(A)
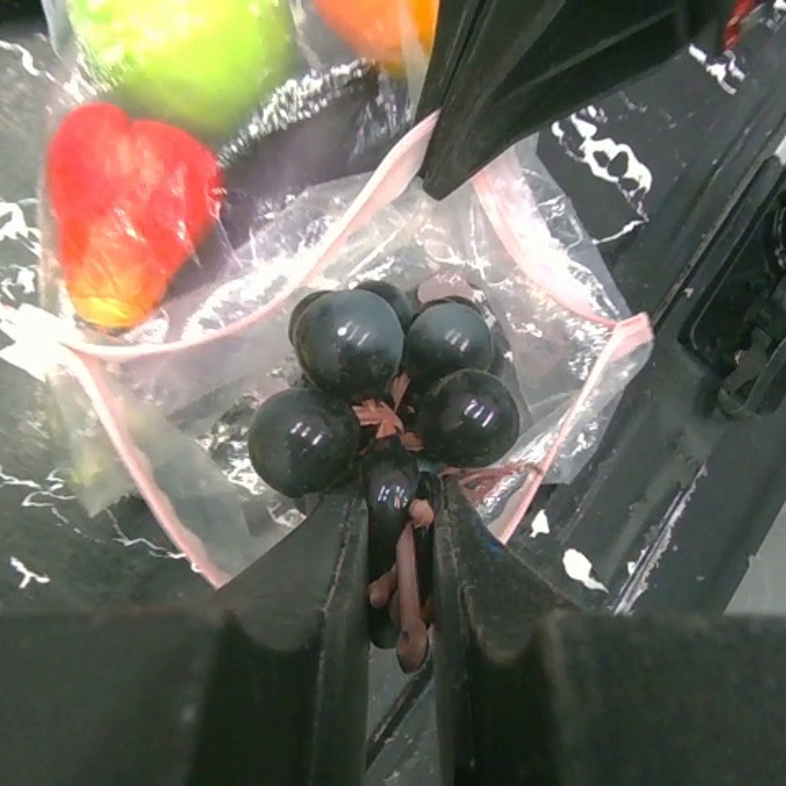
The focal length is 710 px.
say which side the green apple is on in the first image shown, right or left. left
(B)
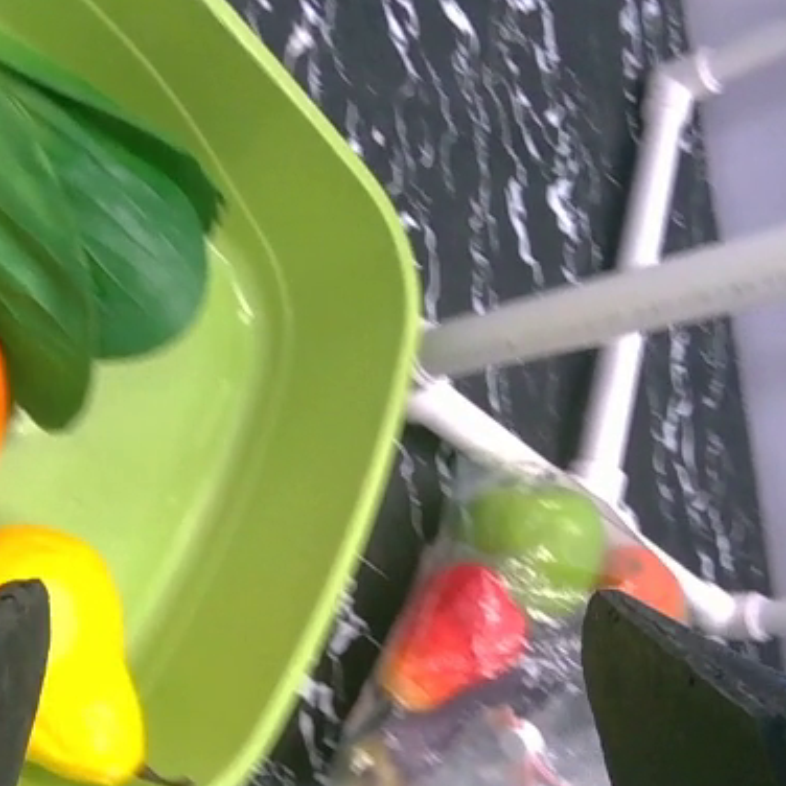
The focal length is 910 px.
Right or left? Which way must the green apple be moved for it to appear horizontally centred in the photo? left
